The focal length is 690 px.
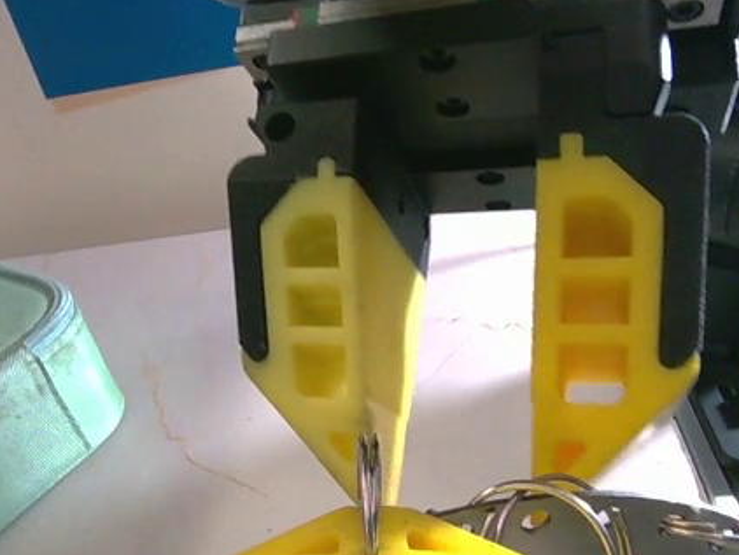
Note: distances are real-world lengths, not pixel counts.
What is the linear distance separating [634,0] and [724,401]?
0.296 metres

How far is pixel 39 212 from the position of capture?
0.749 m

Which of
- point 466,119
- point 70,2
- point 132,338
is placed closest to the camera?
point 466,119

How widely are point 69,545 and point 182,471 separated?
2.67 inches

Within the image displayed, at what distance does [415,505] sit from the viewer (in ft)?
1.107

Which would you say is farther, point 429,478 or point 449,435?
point 449,435

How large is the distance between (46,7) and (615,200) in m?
0.670

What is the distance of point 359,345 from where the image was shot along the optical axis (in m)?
0.122

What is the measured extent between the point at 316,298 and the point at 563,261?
0.146ft

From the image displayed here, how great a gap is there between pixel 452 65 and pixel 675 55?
4.5cm

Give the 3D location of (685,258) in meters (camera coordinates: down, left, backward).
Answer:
(-0.003, -0.049, -0.106)

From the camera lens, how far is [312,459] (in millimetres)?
377

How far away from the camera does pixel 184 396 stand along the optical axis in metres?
0.444

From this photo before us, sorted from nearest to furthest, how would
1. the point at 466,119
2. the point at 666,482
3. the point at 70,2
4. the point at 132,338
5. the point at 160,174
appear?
the point at 466,119 → the point at 666,482 → the point at 132,338 → the point at 70,2 → the point at 160,174

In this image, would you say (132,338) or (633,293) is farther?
(132,338)

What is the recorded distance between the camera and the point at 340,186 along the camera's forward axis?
0.123 m

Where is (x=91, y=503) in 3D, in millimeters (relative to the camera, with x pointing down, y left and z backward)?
(125, 154, -377)

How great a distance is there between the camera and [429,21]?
122 millimetres

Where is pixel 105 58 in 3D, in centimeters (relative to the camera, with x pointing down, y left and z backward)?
(-20.9, 25.2, -65.6)

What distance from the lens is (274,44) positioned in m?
0.130

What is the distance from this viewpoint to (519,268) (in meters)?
0.497

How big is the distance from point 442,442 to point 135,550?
167 mm

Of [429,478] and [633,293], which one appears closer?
[633,293]
